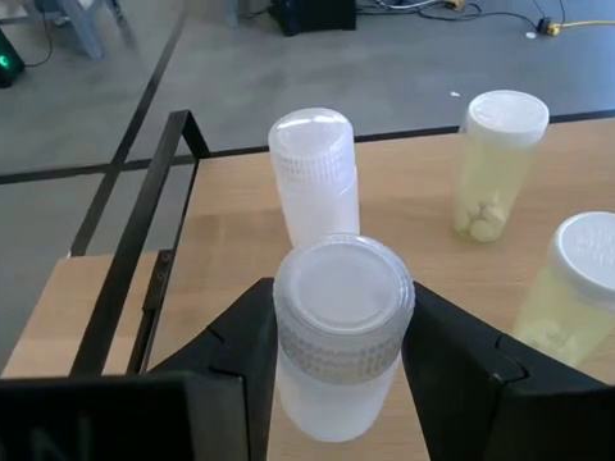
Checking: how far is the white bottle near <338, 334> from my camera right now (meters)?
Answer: about 0.089 metres
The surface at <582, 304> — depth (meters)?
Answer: about 0.108 metres
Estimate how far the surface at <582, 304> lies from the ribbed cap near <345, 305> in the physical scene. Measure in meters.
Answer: about 0.065 metres
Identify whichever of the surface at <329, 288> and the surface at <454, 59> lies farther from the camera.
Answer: the surface at <454, 59>
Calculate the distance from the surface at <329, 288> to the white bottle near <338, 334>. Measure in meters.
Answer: about 0.011 metres
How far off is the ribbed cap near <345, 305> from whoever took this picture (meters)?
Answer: about 0.092 metres
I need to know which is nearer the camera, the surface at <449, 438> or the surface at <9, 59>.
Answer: the surface at <449, 438>
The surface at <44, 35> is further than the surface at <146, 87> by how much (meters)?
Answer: about 0.574 metres
